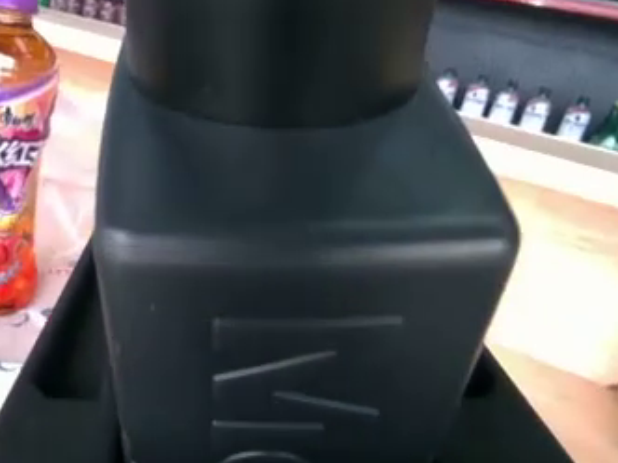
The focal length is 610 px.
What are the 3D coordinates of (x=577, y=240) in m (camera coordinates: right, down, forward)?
(0.203, 0.008, 0.511)

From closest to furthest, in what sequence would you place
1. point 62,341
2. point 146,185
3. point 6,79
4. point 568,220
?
point 146,185 → point 62,341 → point 6,79 → point 568,220

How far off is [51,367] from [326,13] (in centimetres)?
5.8

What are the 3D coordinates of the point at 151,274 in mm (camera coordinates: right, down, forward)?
(-13, 4, 50)

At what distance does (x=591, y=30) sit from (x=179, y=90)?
1.890 metres

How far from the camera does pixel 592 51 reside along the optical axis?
173.8cm

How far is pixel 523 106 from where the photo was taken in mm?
1818

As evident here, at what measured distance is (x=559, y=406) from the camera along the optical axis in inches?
19.36

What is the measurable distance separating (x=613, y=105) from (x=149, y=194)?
183.6 centimetres

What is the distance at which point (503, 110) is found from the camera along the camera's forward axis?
5.682 ft

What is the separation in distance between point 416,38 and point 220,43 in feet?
0.067

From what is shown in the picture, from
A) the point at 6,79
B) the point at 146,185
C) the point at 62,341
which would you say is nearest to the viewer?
the point at 146,185

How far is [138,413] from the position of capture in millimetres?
61

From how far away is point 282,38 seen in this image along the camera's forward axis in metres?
0.056

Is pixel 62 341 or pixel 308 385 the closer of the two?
pixel 308 385

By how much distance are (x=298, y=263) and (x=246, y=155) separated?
1.3 cm

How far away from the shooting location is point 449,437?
0.078 m

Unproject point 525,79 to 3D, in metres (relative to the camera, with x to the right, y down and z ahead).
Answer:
(0.585, -0.422, 1.811)

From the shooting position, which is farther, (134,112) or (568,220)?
(568,220)

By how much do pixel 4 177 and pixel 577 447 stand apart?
42.2 centimetres

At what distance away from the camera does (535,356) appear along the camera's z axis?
55.2cm

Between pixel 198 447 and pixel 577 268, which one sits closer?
pixel 198 447

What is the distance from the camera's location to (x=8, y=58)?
0.328m
